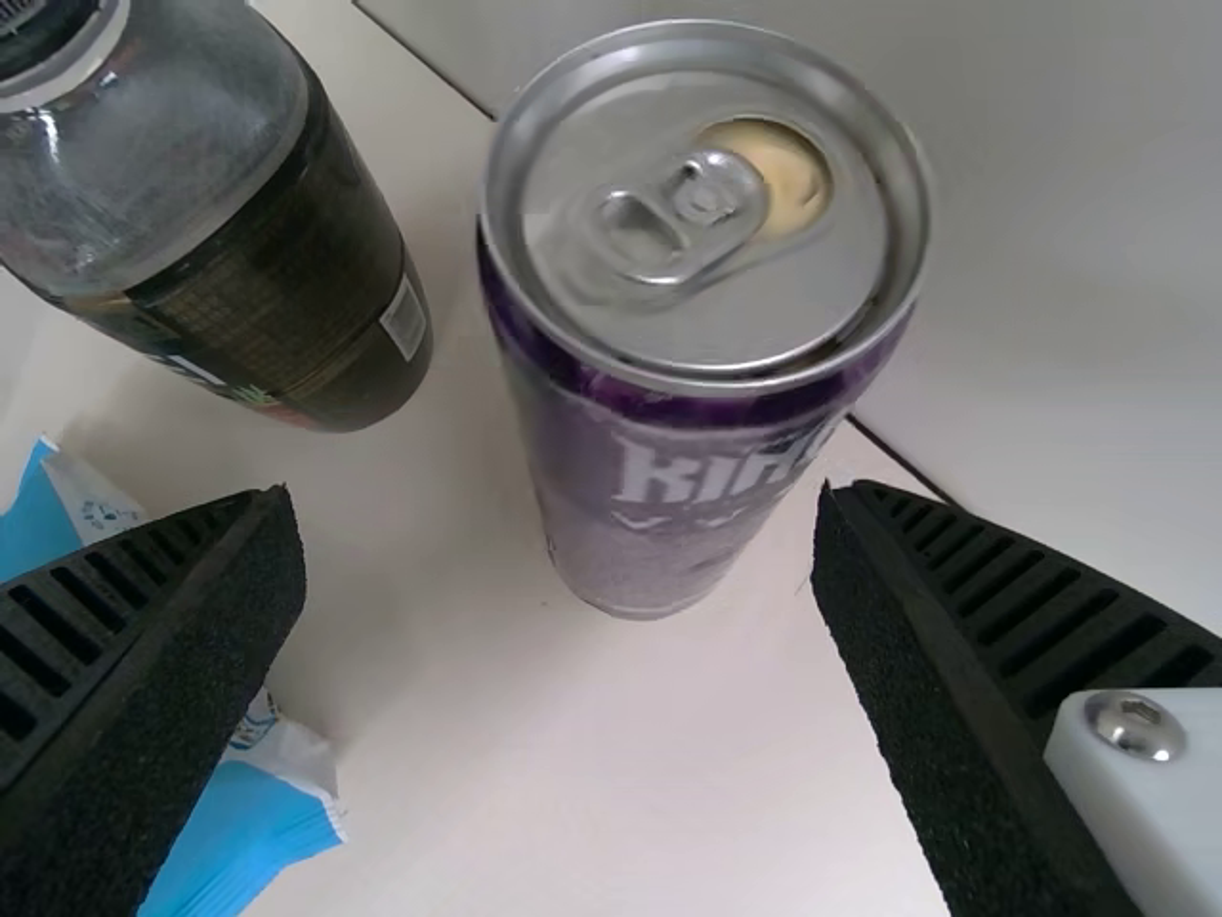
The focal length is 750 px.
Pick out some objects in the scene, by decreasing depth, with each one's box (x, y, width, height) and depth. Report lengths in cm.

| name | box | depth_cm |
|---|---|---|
| blue white plastic wrapper | [0, 439, 346, 478] | 18.0 |
| dark plastic bottle | [0, 0, 432, 432] | 12.2 |

